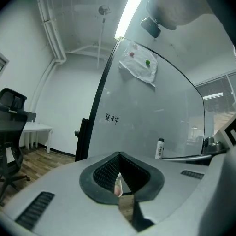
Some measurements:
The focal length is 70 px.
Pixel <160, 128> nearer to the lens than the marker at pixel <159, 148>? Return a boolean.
false
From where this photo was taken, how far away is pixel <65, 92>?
approx. 171.9 cm
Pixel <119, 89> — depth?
approx. 25.9 cm
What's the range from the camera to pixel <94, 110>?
approx. 23.1 cm
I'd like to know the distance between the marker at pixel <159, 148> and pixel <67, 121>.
approx. 218.3 cm
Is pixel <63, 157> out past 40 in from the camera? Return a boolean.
true
